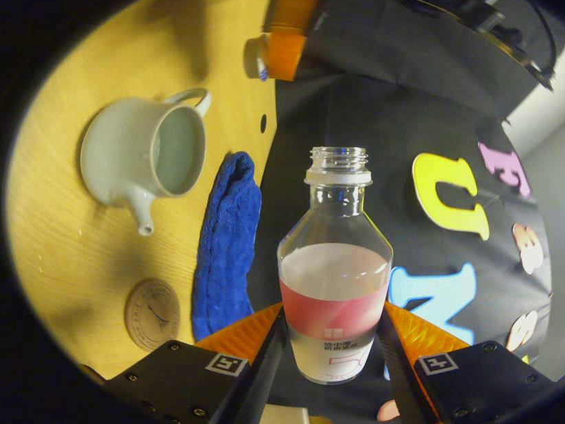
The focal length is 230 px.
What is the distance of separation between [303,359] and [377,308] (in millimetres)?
66

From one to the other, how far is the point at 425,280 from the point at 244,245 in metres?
0.392

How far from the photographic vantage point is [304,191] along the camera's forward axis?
55.1 centimetres

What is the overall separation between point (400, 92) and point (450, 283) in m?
0.741

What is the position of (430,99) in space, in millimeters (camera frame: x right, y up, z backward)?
(536, 498, -590)

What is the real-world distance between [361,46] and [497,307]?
1.124 metres

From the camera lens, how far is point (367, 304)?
0.084 metres

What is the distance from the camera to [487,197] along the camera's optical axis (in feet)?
1.608

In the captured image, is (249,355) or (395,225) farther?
(395,225)

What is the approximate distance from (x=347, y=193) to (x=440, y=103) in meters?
0.887

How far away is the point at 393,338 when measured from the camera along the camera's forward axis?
8.0cm

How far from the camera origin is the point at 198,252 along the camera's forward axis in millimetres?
232

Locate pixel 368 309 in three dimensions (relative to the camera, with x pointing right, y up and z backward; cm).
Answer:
(3.7, -5.1, -8.6)

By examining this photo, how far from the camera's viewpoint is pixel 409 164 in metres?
0.546

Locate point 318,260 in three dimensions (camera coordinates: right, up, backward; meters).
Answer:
(0.014, -0.023, -0.087)

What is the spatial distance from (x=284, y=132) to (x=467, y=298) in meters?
0.753

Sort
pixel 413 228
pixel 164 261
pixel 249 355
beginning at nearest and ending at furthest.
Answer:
1. pixel 249 355
2. pixel 164 261
3. pixel 413 228

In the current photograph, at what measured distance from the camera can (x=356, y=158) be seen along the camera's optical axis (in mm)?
86

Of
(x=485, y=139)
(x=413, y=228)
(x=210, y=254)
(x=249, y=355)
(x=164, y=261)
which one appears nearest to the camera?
(x=249, y=355)

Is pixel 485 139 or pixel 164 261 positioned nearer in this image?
pixel 164 261

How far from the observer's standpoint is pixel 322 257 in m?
0.087

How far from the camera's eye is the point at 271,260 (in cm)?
46.1

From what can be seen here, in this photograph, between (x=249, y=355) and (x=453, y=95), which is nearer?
(x=249, y=355)
